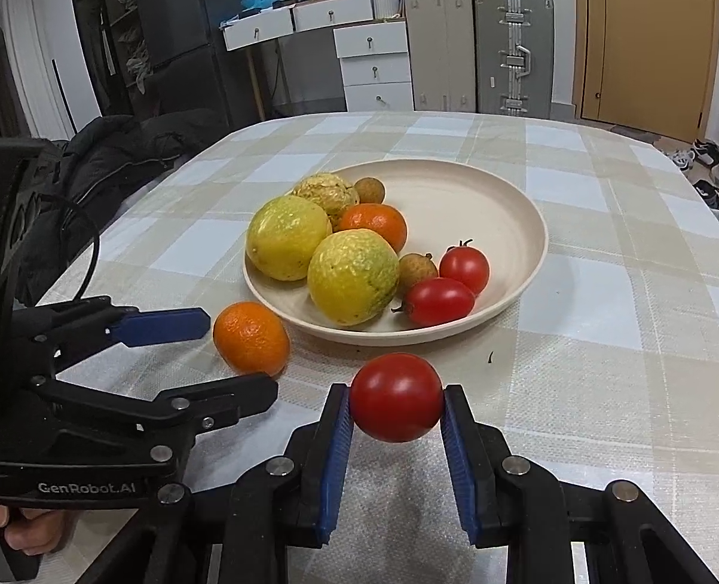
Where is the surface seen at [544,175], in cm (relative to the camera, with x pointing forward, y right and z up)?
(32.4, 18.3, 12.0)

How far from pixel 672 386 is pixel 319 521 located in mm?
198

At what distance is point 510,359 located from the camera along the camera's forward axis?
18.1 cm

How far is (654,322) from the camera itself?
17.6cm

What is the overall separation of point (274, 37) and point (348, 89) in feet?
1.935

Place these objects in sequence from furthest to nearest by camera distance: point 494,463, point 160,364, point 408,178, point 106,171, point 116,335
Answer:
point 106,171 > point 408,178 > point 160,364 > point 116,335 > point 494,463

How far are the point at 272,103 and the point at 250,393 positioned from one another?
10.241 ft

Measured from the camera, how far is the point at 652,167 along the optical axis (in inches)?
12.92

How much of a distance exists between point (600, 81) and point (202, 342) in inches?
135.20

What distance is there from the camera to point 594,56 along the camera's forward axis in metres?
2.106

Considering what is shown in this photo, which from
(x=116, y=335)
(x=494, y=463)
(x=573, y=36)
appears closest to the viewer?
(x=494, y=463)

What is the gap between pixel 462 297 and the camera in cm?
18.2

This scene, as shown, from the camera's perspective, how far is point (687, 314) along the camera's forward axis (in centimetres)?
17.4

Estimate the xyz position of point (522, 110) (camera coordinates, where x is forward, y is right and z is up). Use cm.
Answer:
(178.3, 90.9, 106.4)

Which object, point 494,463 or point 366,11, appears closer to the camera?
point 494,463

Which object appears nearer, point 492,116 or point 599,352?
point 599,352

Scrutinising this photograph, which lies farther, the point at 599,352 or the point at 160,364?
the point at 160,364

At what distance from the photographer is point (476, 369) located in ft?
0.592

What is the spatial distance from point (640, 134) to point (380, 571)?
3505 millimetres

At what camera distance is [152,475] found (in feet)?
0.292

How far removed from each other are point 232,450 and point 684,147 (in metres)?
3.703

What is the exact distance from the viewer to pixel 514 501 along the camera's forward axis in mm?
64

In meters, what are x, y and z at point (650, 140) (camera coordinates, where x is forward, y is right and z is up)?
(2.139, 2.365, 1.314)
